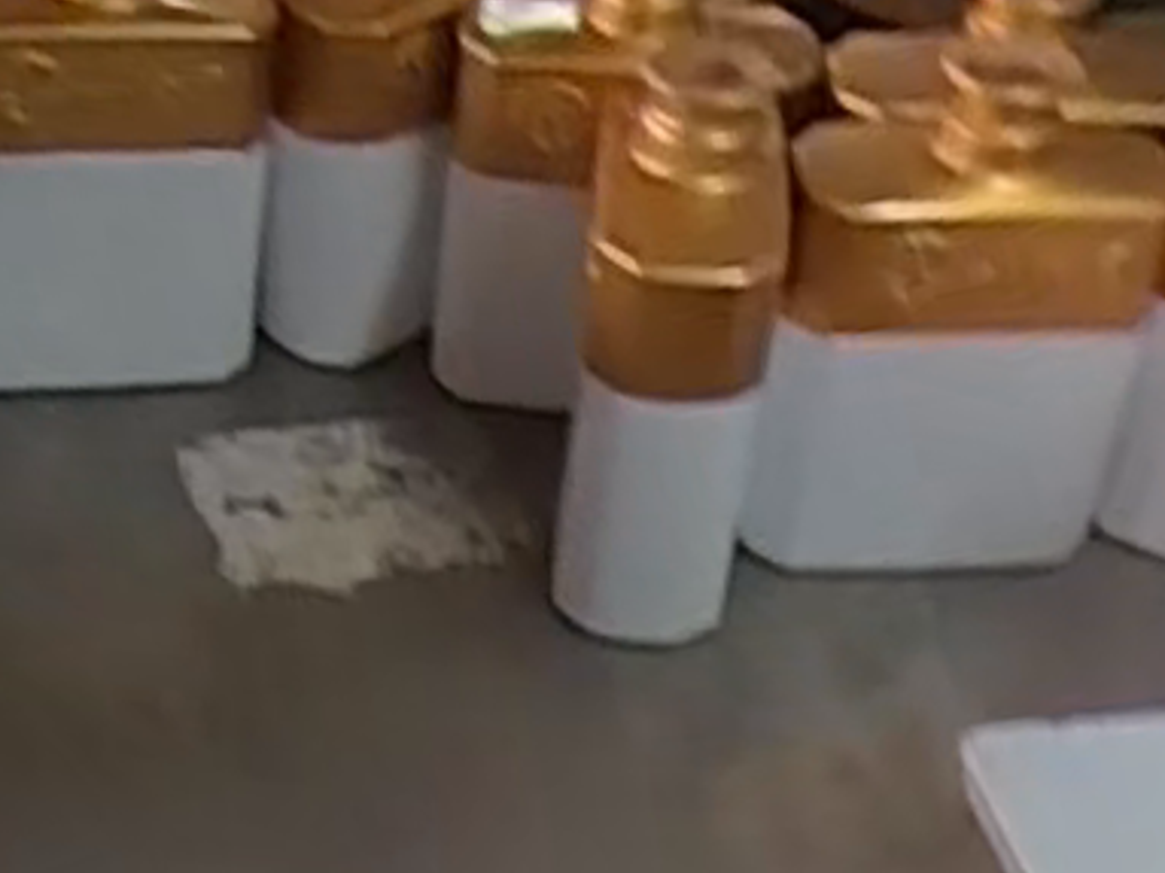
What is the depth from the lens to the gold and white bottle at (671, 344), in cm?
67.7
